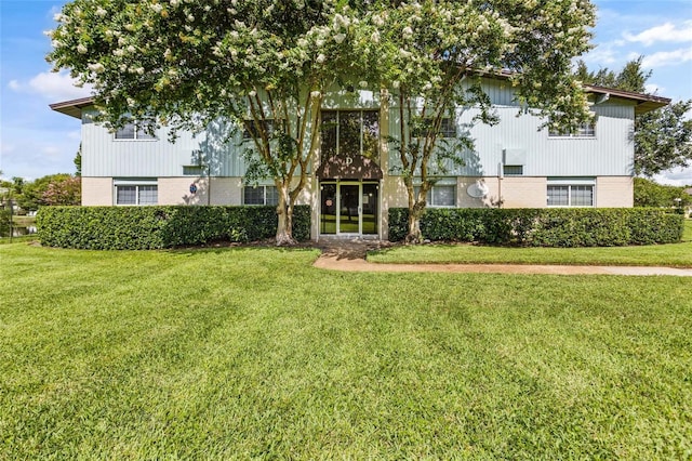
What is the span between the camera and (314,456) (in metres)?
2.14

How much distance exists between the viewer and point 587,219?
1136 centimetres

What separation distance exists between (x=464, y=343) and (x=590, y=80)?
1268 inches

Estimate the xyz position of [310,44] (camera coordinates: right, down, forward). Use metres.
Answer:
(-0.77, -4.04, 7.12)

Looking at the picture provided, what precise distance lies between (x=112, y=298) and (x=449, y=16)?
8.91 meters

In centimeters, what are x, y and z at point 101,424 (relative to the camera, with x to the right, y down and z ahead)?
(-180, 143, 241)

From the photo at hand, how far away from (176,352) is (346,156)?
11.1m

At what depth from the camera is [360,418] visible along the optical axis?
2.48 meters

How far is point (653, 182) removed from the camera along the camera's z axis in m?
26.6

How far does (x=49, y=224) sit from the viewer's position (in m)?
11.7

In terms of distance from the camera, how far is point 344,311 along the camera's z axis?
482 cm

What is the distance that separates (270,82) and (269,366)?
6696mm

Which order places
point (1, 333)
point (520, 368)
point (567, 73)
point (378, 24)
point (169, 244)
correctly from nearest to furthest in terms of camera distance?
point (520, 368)
point (1, 333)
point (378, 24)
point (567, 73)
point (169, 244)

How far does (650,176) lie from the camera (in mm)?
22766

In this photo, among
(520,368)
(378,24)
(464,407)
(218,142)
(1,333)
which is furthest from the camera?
(218,142)

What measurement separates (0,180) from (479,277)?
124 feet

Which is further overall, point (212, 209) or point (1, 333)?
point (212, 209)

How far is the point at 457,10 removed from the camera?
7586 mm

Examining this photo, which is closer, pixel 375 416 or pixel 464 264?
pixel 375 416

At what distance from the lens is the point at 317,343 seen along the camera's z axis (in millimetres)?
3752

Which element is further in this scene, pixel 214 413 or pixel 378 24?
pixel 378 24

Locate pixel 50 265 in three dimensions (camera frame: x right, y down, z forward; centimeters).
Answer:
(-733, 87, 810)

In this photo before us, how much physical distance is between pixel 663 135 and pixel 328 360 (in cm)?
2749
